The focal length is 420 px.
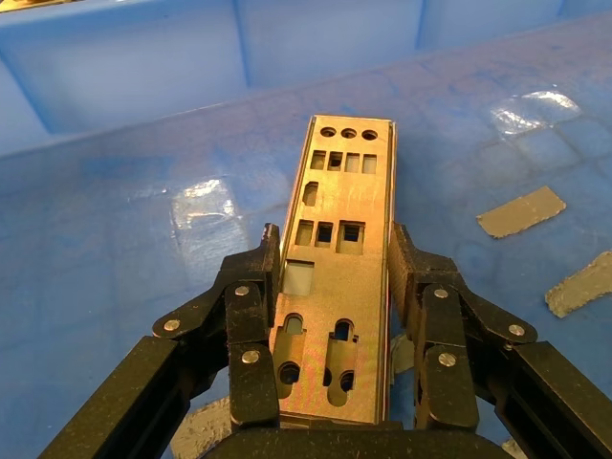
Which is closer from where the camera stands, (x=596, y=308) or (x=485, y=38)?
(x=596, y=308)

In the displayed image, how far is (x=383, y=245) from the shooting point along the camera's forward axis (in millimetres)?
178

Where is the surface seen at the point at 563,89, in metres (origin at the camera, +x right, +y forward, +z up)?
(0.189, 0.300, 0.103)

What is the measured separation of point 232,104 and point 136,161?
80 millimetres

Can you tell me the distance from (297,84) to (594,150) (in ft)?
0.674

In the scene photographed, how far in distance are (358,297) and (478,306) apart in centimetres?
5.3

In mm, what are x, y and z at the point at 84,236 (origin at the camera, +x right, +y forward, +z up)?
(-124, 234, -4)

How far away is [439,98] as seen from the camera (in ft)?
0.979

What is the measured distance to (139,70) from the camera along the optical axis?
0.269 meters

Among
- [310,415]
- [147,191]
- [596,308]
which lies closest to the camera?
[310,415]

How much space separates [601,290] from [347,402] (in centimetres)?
14.9

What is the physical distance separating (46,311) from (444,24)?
32.4 cm

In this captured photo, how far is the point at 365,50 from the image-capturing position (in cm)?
31.1

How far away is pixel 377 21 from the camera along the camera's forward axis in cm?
29.8

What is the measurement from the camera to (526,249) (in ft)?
0.716

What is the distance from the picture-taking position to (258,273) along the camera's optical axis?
0.132 metres

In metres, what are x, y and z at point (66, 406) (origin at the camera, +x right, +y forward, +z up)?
(-0.102, 0.178, -0.076)

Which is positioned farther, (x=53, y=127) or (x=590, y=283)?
(x=53, y=127)

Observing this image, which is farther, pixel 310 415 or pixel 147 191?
pixel 147 191

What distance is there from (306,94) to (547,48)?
0.661 feet

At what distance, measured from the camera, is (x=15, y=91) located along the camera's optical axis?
25.4 centimetres

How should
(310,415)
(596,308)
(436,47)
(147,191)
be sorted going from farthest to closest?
(436,47) > (147,191) > (596,308) > (310,415)

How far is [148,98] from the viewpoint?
11.16 inches
